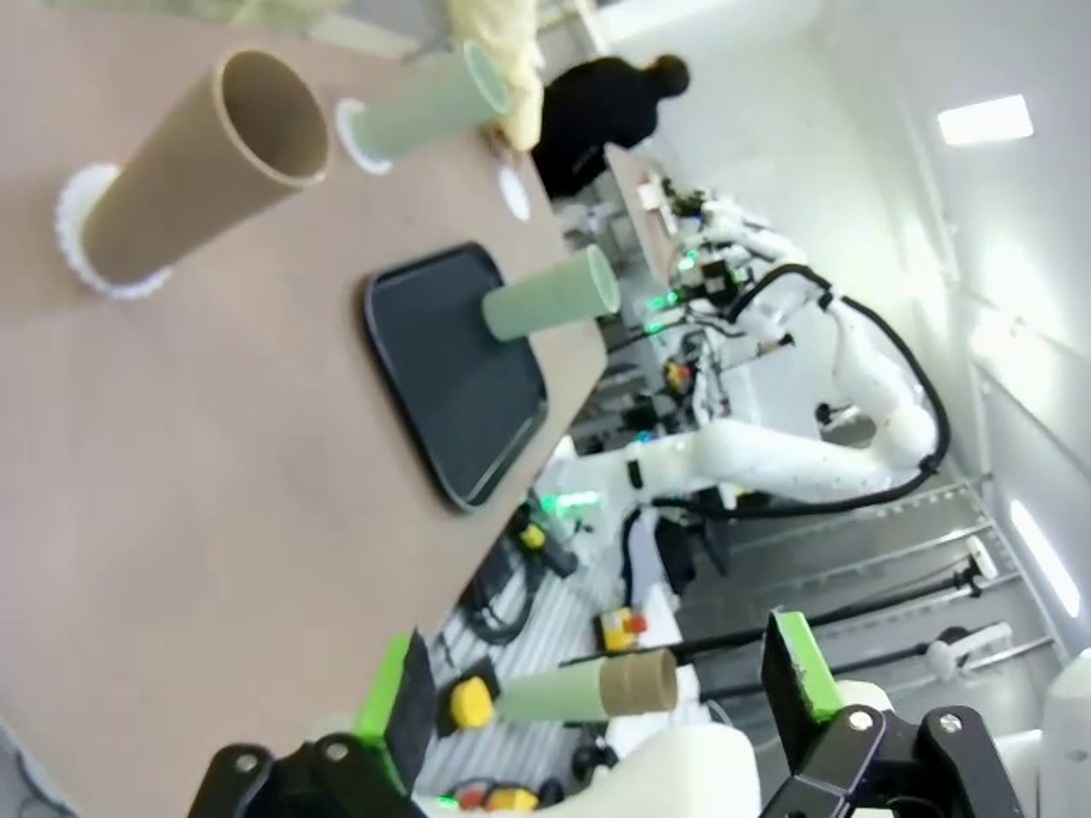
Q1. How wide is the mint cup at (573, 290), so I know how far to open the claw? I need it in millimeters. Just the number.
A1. 71

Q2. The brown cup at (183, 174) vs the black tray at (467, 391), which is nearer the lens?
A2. brown cup

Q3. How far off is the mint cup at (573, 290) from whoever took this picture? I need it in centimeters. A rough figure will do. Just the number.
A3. 74

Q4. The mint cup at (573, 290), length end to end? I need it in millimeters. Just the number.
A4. 176

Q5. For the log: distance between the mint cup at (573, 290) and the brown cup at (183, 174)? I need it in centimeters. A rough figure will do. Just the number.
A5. 53

